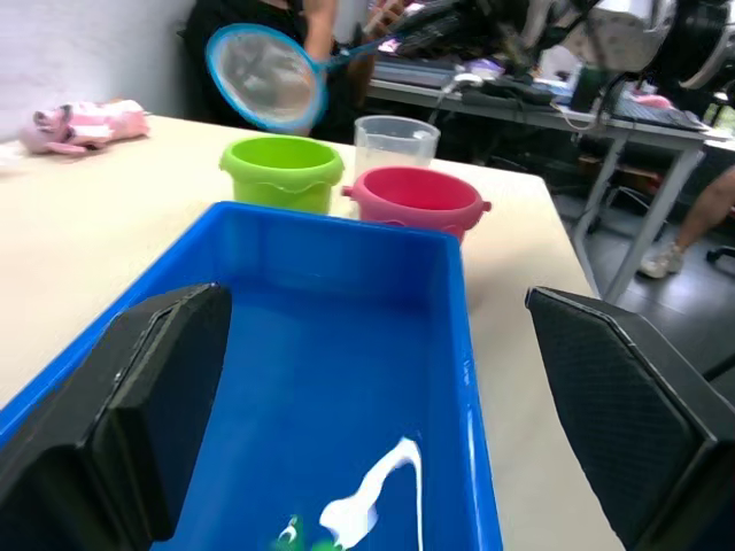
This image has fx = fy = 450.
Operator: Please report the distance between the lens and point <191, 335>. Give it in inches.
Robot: about 2.9 inches
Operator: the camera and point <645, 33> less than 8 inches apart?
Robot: no
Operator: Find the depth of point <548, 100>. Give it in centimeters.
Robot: about 119.1 centimeters
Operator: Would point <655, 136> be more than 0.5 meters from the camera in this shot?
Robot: yes
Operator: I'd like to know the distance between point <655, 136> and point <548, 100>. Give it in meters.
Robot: about 0.295 meters
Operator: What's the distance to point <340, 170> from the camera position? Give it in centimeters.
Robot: about 44.1 centimeters
